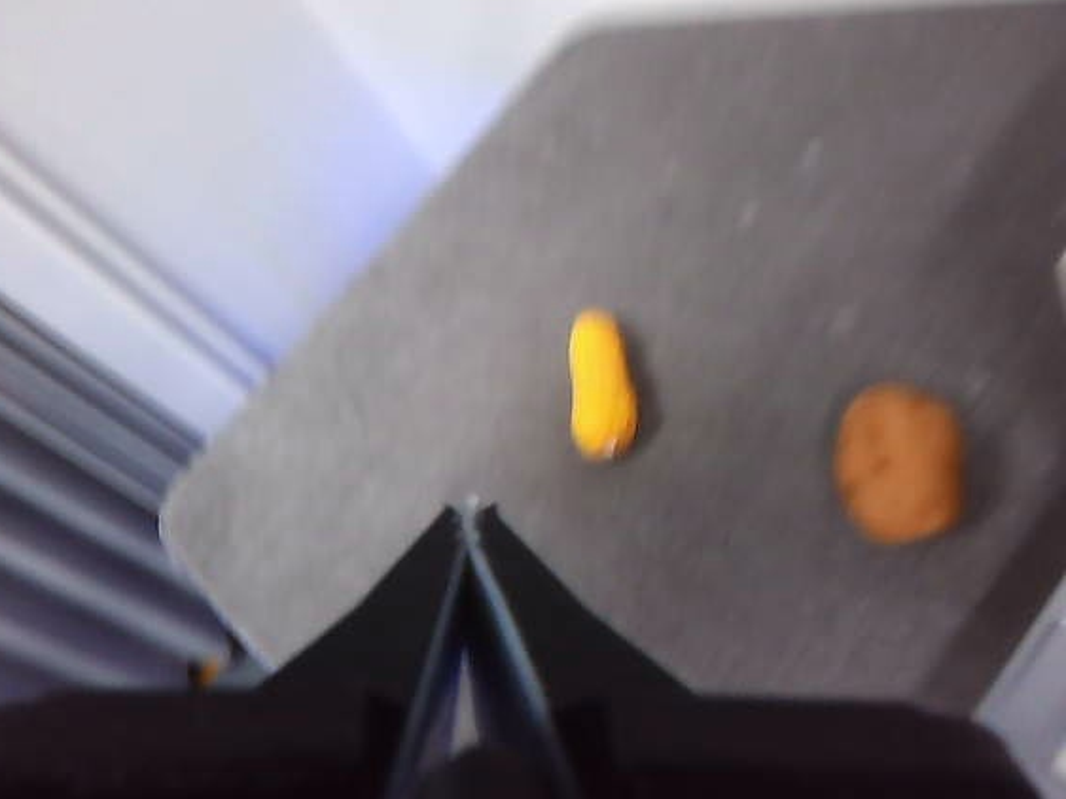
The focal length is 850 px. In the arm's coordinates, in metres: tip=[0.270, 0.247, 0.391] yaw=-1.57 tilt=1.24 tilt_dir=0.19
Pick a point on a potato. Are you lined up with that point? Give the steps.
Potato: pixel (898, 462)
Spot straight below the gripper: below the picture
Offset right in the picture ≈ 0.079 m
Offset up in the picture ≈ 0.215 m
Picture right, in the arm's axes = (cos(yaw), sin(yaw)) = (cos(-1.57), sin(-1.57)) = (0.001, -1.000)
Picture up, in the arm's axes = (-sin(yaw), cos(yaw)) = (1.000, 0.001)
Move = offset right × picture right + offset up × picture up = 0.079 × (0.001, -1.000) + 0.215 × (1.000, 0.001) = (0.215, -0.079) m
New position = tip + move = (0.270, 0.247) + (0.215, -0.079) = (0.485, 0.168) m
Distance to move = √(0.215² + (-0.079)²) = 0.229 m
Lined up (within 0.02 m)? 0.229 ≥ 0.02, so no
